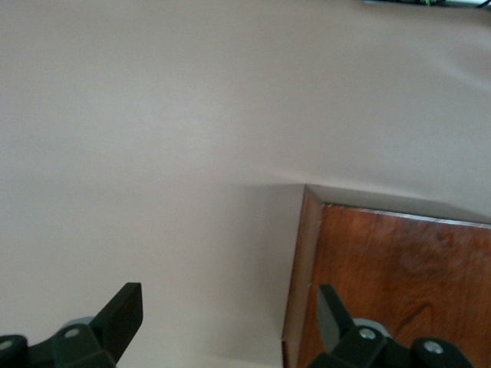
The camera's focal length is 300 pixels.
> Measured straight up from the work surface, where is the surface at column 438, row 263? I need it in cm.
Relative to the work surface, the height of the surface at column 438, row 263 is 21.2 cm.
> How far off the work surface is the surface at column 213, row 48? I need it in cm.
Relative to the work surface, the height of the surface at column 213, row 48 is 0.0 cm.
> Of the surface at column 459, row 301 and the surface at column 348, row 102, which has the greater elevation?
The one that's higher is the surface at column 459, row 301.
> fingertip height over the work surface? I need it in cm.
The fingertips are 44.5 cm off the work surface.
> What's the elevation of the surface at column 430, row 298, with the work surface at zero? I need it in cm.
Measured up from the work surface, the surface at column 430, row 298 is at 21.2 cm.
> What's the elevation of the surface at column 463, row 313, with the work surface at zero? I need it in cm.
Measured up from the work surface, the surface at column 463, row 313 is at 21.3 cm.
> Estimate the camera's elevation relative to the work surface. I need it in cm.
The lens's height over the work surface is 59.9 cm.
